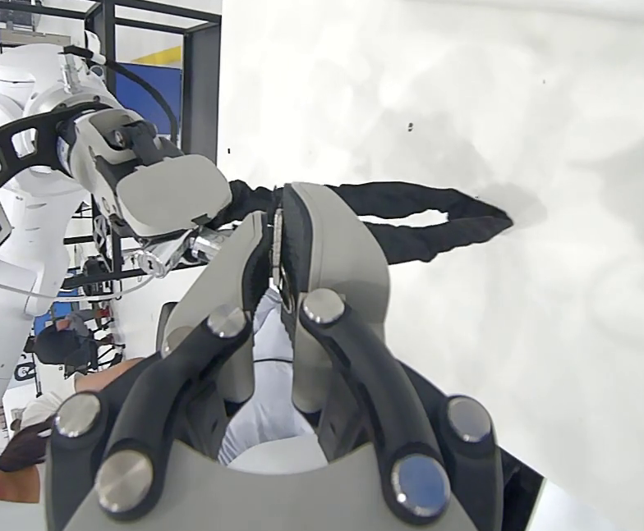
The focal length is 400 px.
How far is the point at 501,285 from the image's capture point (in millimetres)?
378

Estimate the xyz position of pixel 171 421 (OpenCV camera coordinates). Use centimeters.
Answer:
(-2.4, 2.5, 6.4)

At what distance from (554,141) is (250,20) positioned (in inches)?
20.84

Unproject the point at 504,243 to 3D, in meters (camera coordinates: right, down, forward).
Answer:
(0.166, -0.020, 0.367)

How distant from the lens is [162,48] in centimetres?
224.0

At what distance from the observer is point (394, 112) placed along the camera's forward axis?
432 mm

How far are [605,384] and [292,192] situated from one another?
33.1 centimetres

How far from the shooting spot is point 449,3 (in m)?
0.354

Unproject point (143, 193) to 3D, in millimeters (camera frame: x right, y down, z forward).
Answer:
(-94, -37, 194)

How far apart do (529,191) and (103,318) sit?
3.854m

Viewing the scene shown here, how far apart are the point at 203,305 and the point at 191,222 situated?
117 mm

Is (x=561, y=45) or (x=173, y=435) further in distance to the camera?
(x=561, y=45)

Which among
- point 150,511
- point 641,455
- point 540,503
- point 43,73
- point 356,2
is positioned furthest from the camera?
point 540,503

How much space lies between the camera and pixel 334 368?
8.5cm

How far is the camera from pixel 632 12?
0.236 metres

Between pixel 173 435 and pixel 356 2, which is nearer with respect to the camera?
pixel 173 435

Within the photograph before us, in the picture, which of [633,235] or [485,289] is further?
[485,289]

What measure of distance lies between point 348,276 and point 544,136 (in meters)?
0.302

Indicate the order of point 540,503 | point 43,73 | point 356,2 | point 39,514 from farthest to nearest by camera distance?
point 540,503 > point 356,2 > point 39,514 > point 43,73

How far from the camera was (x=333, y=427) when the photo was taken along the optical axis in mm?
89

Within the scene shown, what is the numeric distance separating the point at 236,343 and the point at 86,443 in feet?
0.099

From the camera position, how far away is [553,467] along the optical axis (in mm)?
371

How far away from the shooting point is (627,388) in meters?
0.315
